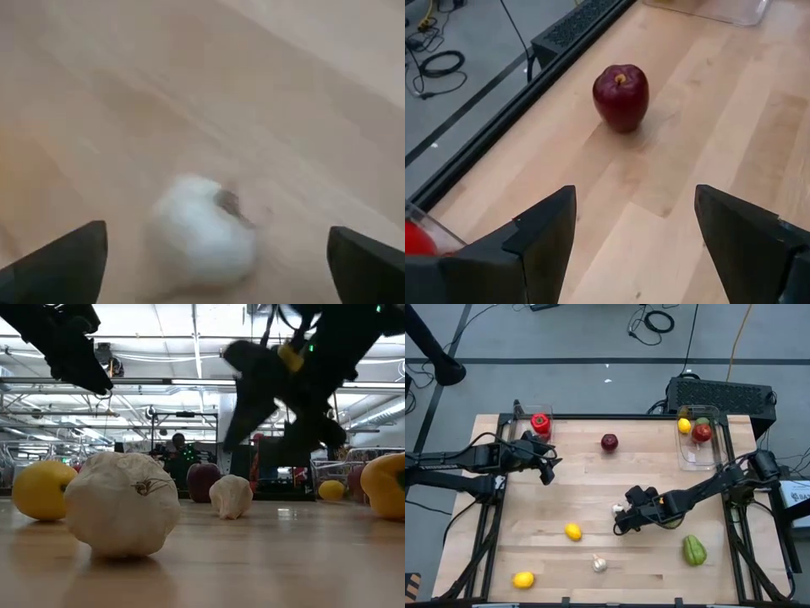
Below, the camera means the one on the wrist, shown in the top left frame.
1. Does the robot need to move its hand up or down, as its camera sees things, to point at the bulb at (200, 241)?
down
